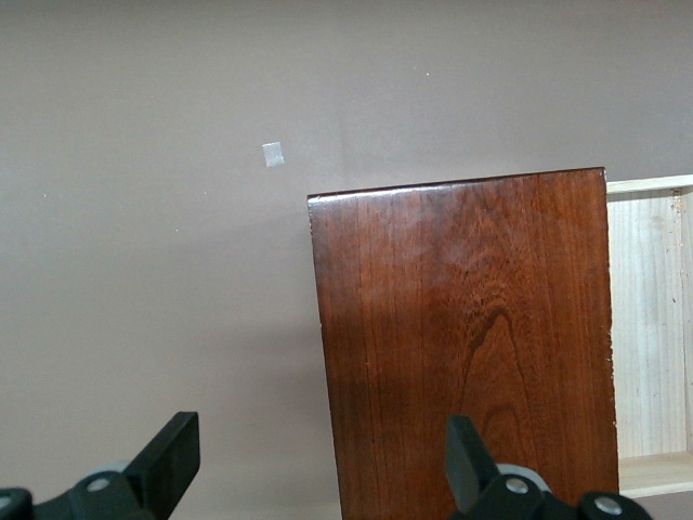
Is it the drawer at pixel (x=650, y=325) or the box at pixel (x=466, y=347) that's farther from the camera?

Probably the drawer.

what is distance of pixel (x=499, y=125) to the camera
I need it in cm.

Looks like 55.7 centimetres.

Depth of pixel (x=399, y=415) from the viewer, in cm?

I'd say 37.4 centimetres.

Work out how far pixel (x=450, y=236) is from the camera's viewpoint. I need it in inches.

The camera is 14.2 inches from pixel (x=450, y=236).

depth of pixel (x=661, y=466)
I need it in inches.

Roughly 17.9 inches.

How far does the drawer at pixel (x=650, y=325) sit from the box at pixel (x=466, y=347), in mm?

They're about 255 millimetres apart.

